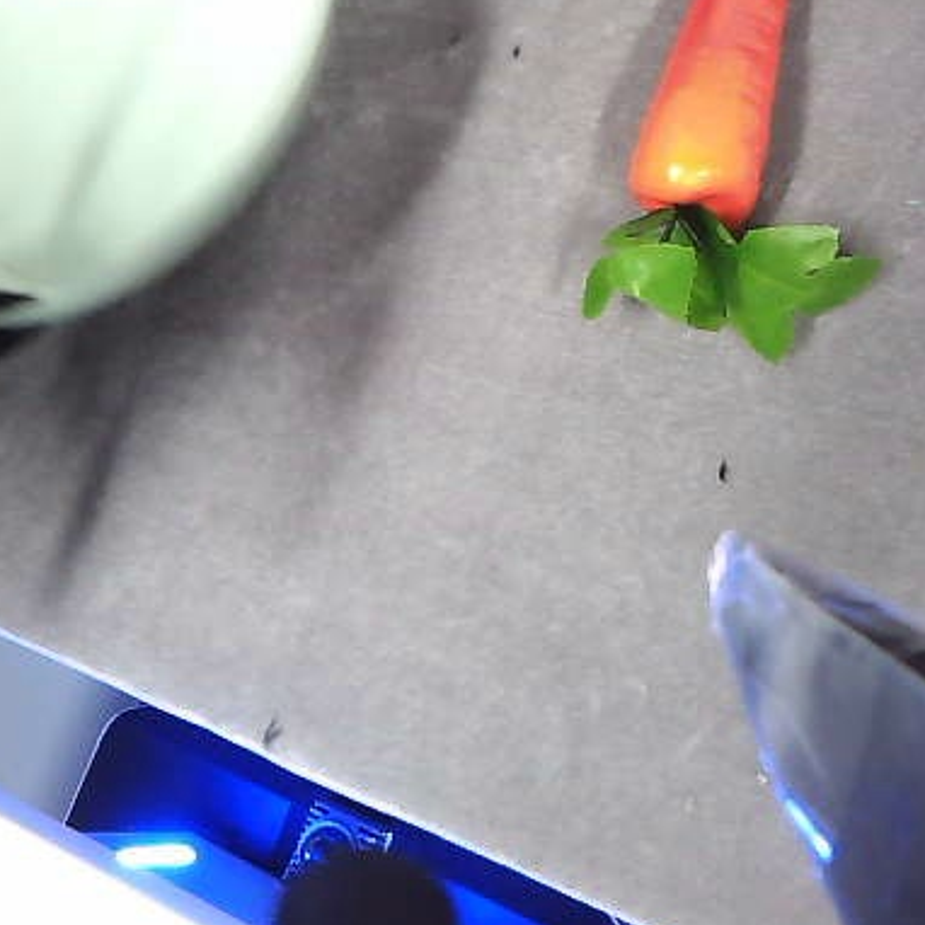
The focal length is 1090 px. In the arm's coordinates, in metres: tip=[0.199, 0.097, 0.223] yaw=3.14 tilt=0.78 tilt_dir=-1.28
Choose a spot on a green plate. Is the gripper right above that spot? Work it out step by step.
Green plate: at (117, 78)
Where the gripper would land: (542, 692)
Offset right in the image ≈ -0.137 m
Offset up in the image ≈ 0.215 m
Image right, in the arm's axes = (cos(yaw), sin(yaw)) = (cos(3.14), sin(3.14)) = (-1.000, 0.002)
Image up, in the arm's axes = (-sin(yaw), cos(yaw)) = (-0.002, -1.000)
Move = offset right × image right + offset up × image up = -0.137 × (-1.000, 0.002) + 0.215 × (-0.002, -1.000) = (0.137, -0.215) m
New position = tip + move = (0.199, 0.097) + (0.137, -0.215) = (0.336, -0.118) m
Distance to move = √(0.137² + (-0.215)²) = 0.255 m
Lined up (within 0.02 m)? 0.255 ≥ 0.02, so no
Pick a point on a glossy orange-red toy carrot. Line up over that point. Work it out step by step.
Glossy orange-red toy carrot: at (703, 144)
Where the gripper would land: (542, 692)
Offset right in the image ≈ 0.062 m
Offset up in the image ≈ 0.152 m
Image right, in the arm's axes = (cos(yaw), sin(yaw)) = (cos(3.14), sin(3.14)) = (-1.000, 0.002)
Image up, in the arm's axes = (-sin(yaw), cos(yaw)) = (-0.002, -1.000)
Move = offset right × image right + offset up × image up = 0.062 × (-1.000, 0.002) + 0.152 × (-0.002, -1.000) = (-0.062, -0.152) m
New position = tip + move = (0.199, 0.097) + (-0.062, -0.152) = (0.137, -0.055) m
Distance to move = √((-0.062)² + (-0.152)²) = 0.164 m
Lined up before the move (within 0.02 m)? 0.164 ≥ 0.02, so no
